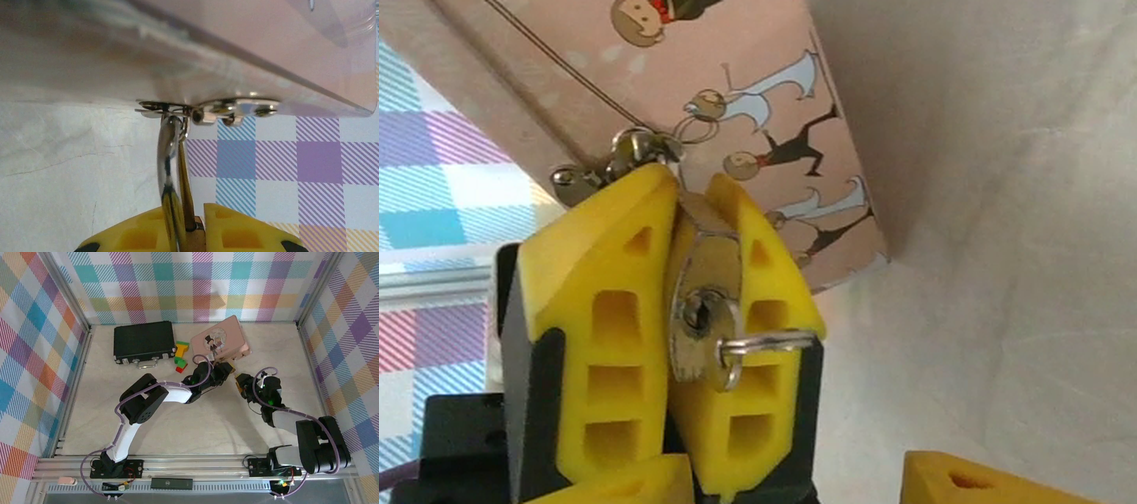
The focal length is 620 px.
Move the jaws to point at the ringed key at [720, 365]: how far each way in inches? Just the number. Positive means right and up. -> -0.5, 0.2
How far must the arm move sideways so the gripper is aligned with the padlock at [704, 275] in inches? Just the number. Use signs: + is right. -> -0.6
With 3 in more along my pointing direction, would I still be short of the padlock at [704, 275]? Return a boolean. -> false
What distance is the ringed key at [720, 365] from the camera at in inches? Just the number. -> 4.4
